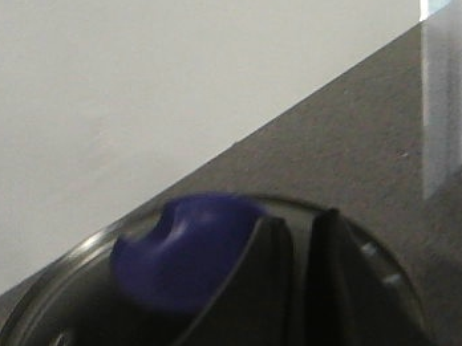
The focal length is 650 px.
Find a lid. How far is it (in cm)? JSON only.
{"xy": [37, 318], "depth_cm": 27.3}
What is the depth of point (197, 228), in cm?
24.9
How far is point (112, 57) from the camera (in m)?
0.500
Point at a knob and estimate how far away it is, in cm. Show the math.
Position in the image: (189, 251)
Edges: (140, 304), (216, 192)
Size in pixels = sqrt((216 - 140)^2 + (304 - 192)^2) = 135 px
Actual size ≈ 5.0 cm
Depth = focal length * actual size / size in pixels = 650 * 5.0 / 135 = 24.1 cm
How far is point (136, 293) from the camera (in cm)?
22.4
